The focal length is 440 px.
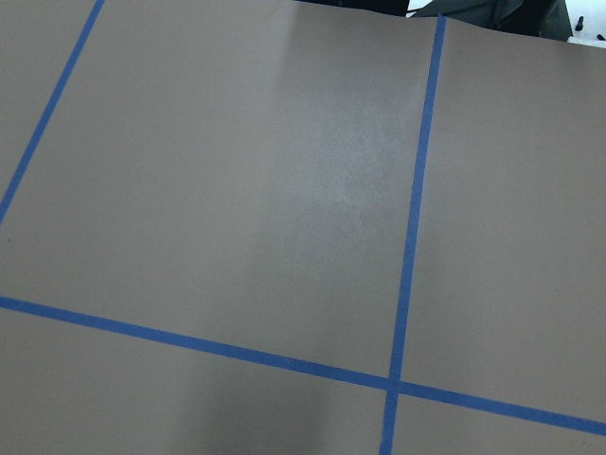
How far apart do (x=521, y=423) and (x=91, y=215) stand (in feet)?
1.436

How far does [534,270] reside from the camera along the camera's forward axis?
0.412 metres

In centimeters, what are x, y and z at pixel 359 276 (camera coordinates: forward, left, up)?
(41.1, -5.3, -4.8)

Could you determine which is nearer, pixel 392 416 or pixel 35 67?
pixel 392 416

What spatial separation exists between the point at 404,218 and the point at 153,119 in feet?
0.935

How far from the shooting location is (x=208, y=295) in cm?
40.6

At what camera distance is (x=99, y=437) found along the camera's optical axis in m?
0.367

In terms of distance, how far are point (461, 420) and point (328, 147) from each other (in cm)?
28.4

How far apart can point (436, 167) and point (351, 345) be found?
200 mm

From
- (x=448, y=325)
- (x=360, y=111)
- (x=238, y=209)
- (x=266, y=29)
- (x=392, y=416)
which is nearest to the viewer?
(x=392, y=416)

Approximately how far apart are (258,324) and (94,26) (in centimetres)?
40.4

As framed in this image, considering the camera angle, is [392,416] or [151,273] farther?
[151,273]

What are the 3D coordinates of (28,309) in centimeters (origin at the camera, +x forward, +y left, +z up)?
(40.3, 25.4, -7.7)

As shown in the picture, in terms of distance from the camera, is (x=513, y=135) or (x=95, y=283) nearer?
(x=95, y=283)

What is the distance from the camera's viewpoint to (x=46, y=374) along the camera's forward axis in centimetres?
38.4

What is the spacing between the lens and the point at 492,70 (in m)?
0.488

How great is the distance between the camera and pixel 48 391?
0.380m

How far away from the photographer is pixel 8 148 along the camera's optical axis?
0.461m

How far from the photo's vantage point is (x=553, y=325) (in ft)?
1.294

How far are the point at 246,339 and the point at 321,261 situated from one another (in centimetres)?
10.0

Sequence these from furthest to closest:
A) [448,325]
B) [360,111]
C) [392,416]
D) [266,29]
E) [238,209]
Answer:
[266,29] → [360,111] → [238,209] → [448,325] → [392,416]

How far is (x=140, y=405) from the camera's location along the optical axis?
37.6cm

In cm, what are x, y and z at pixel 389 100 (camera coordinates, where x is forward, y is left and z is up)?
(47.6, -9.4, 13.6)
